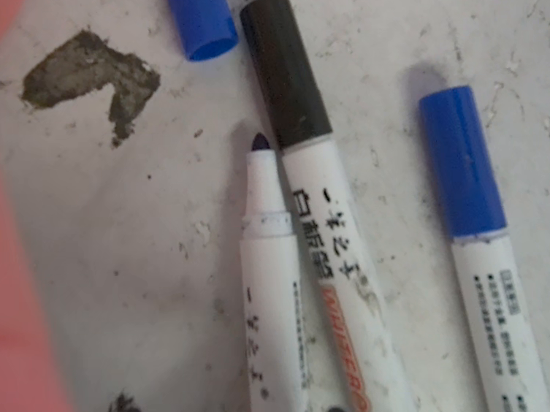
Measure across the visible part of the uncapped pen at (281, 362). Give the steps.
Physical span ≈ 1.4 cm
Opposite edges: (247, 365), (306, 360)
Span in the image = √((306 − 247)² + (365 − 360)²) = 59 px
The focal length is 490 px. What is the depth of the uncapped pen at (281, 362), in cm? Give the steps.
Distance = focal length × physical span ÷ span in the image = 490 × 1.4 ÷ 59 = 11.6 cm
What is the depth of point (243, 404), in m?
0.118
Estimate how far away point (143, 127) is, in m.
0.123
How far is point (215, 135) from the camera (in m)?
0.125
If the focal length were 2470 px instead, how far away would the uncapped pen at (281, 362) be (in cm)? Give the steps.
Distance = focal length × physical span ÷ span in the image = 2470 × 1.4 ÷ 59 = 58.6 cm
